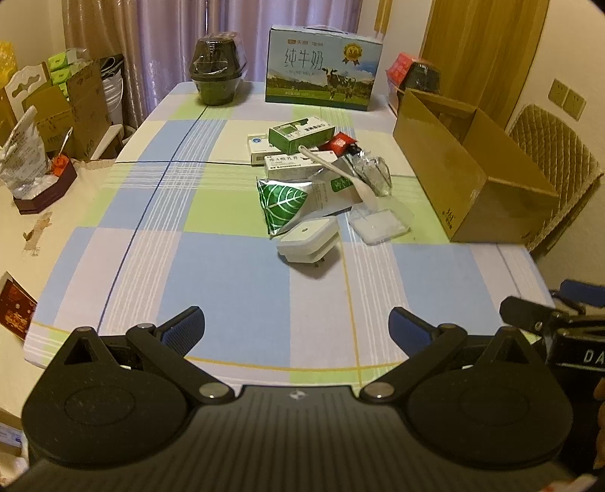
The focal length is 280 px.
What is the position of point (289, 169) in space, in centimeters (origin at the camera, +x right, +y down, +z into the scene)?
(-1.3, -11.7, 45.3)

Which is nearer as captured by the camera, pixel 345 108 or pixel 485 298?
pixel 485 298

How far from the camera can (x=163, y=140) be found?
1.692 feet

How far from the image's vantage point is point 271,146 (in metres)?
0.484

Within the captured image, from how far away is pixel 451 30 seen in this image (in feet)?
2.005

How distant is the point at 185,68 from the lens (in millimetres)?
1338

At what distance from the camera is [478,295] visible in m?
0.344

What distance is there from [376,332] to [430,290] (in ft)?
0.351

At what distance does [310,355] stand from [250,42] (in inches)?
64.37

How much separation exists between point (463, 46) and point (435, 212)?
0.700 metres

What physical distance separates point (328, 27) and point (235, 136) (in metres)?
0.394

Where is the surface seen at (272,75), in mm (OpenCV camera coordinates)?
(-62, -407, 609)

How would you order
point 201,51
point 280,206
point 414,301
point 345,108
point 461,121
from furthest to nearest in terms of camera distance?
point 345,108 > point 461,121 > point 201,51 > point 280,206 > point 414,301

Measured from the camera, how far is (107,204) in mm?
388

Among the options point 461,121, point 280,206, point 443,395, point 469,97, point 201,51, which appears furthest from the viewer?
point 469,97

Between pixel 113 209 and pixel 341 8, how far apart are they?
1.510 metres

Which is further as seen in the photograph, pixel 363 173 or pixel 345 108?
pixel 345 108

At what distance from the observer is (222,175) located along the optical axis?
45.8 centimetres

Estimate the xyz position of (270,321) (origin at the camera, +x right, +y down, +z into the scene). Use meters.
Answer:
(-0.030, 0.087, 0.297)

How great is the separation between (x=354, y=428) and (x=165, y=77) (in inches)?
72.80

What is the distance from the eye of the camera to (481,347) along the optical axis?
77 millimetres

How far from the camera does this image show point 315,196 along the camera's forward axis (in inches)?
15.22

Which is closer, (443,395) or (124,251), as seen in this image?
(443,395)
